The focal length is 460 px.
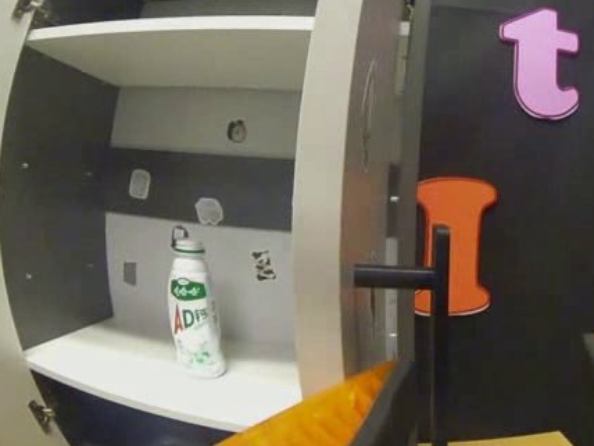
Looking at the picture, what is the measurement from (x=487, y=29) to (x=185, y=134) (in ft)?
2.251

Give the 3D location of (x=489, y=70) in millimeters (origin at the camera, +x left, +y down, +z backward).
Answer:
(-395, -372, -829)

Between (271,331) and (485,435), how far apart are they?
596 millimetres

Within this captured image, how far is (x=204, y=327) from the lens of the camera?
1.983 feet

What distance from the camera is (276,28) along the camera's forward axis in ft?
1.376

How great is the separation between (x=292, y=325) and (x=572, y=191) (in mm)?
657

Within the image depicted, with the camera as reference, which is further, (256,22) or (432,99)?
(432,99)

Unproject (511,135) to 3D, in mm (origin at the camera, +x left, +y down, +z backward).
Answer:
(-441, -206, -828)

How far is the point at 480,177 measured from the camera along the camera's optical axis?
0.847 m

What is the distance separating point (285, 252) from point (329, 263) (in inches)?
25.12

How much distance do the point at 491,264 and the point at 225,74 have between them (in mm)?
661

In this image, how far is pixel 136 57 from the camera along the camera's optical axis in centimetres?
55.8

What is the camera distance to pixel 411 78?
352mm

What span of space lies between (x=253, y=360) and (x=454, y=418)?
0.536 meters

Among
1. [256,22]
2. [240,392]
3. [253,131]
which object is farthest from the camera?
[253,131]

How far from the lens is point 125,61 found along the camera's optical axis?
583 millimetres

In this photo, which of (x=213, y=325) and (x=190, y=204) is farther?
(x=190, y=204)

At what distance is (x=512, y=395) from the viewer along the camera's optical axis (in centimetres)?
87.5

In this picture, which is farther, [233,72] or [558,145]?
[558,145]

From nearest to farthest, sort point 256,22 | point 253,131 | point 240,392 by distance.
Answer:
point 256,22
point 240,392
point 253,131

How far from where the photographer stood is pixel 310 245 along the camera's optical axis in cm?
13.4

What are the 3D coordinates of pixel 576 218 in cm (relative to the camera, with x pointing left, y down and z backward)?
(-58.7, 0.3, -81.0)

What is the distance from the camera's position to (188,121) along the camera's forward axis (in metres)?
0.769
